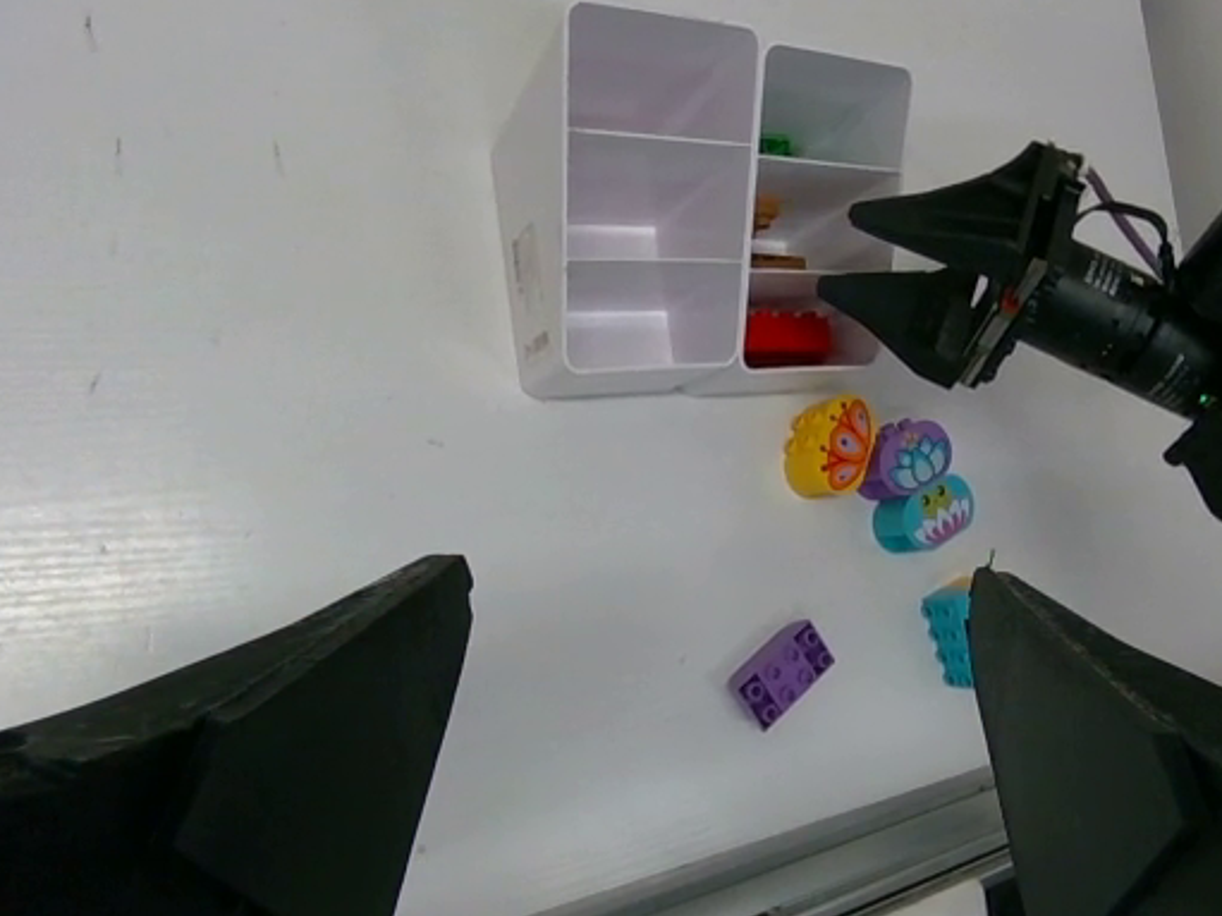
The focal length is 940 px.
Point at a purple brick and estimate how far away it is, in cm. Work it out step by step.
Position in the image: (785, 668)
Edge pixels: (761, 650), (803, 692)
Span in pixels = sqrt((803 - 761)^2 + (692 - 650)^2) = 59 px
True span ≈ 3.5 cm
Distance from the camera = focal length * true span / span in pixels = 940 * 3.5 / 59 = 55.8 cm
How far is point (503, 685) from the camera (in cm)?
47.1
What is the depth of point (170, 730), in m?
0.078
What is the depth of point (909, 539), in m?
0.587
